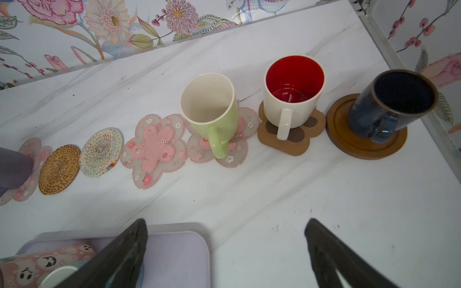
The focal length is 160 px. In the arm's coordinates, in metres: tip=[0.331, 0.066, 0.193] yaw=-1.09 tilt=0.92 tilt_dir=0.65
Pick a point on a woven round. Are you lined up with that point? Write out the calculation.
Woven round: at (102, 152)
Going straight down, the gripper lands at: (246, 219)
Offset right in the image ≈ -0.311 m
Offset up in the image ≈ 0.127 m
Image right, in the arm's axes = (cos(yaw), sin(yaw)) = (cos(-1.09), sin(-1.09)) = (0.462, -0.887)
Image up, in the arm's axes = (-sin(yaw), cos(yaw)) = (0.887, 0.462)
Move = offset right × image right + offset up × image up = -0.311 × (0.462, -0.887) + 0.127 × (0.887, 0.462) = (-0.031, 0.335) m
Goal = tip + move = (0.331, 0.066) + (-0.031, 0.335) = (0.300, 0.401) m
Length of the move = √((-0.031)² + 0.335²) = 0.336 m
Lined up (within 0.02 m)? 0.336 ≥ 0.02, so no
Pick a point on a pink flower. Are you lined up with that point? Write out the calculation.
Pink flower: at (153, 147)
Going straight down, the gripper lands at: (246, 219)
Offset right in the image ≈ -0.187 m
Offset up in the image ≈ 0.129 m
Image right, in the arm's axes = (cos(yaw), sin(yaw)) = (cos(-1.09), sin(-1.09)) = (0.462, -0.887)
Image up, in the arm's axes = (-sin(yaw), cos(yaw)) = (0.887, 0.462)
Move = offset right × image right + offset up × image up = -0.187 × (0.462, -0.887) + 0.129 × (0.887, 0.462) = (0.028, 0.225) m
Goal = tip + move = (0.331, 0.066) + (0.028, 0.225) = (0.359, 0.291) m
Length of the move = √(0.028² + 0.225²) = 0.227 m
Lined up (within 0.02 m)? 0.227 ≥ 0.02, so no
